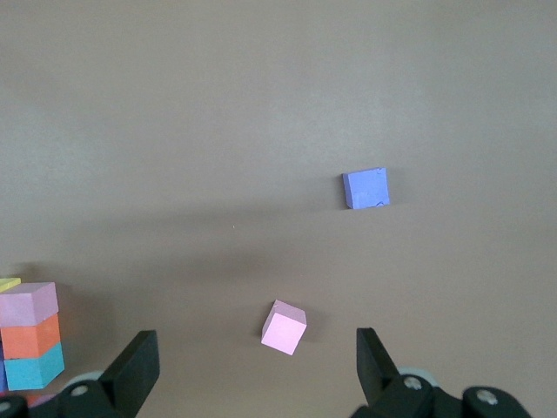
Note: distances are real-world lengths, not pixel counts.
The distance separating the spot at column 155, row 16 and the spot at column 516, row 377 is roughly 93.6 cm.
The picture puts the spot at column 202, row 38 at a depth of 57.3 cm.
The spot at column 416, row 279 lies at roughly 62.1 cm from the camera.
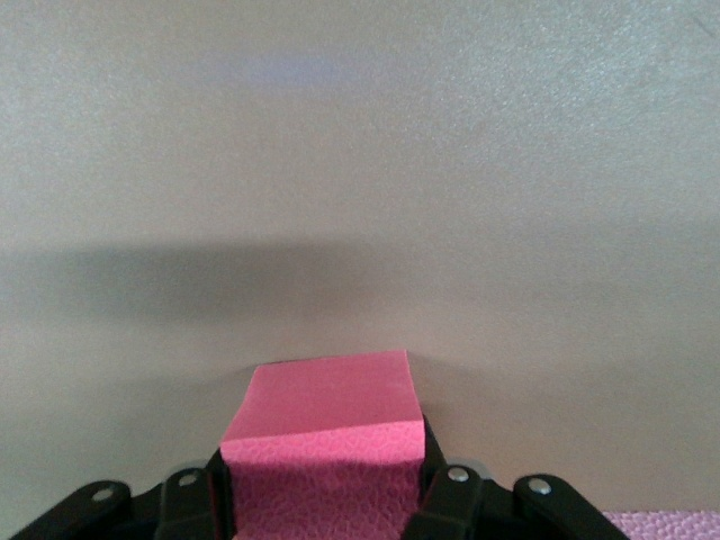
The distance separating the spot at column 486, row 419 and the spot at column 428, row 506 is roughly 9.1 cm.
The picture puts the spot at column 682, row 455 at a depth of 17.6 cm.
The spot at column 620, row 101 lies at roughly 14.9 cm from the camera.
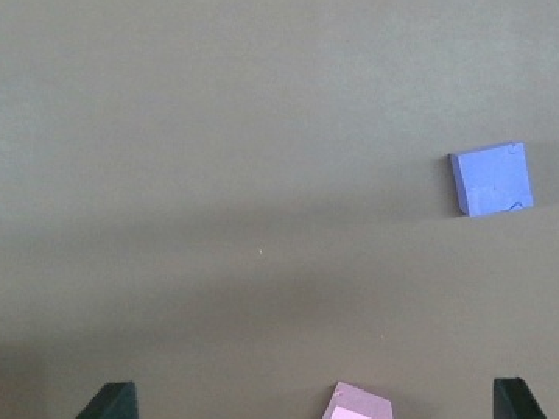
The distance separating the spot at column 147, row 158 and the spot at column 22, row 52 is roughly 16.6 cm.
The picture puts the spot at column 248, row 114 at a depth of 61.5 cm.
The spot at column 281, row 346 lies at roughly 64.0 cm from the camera.
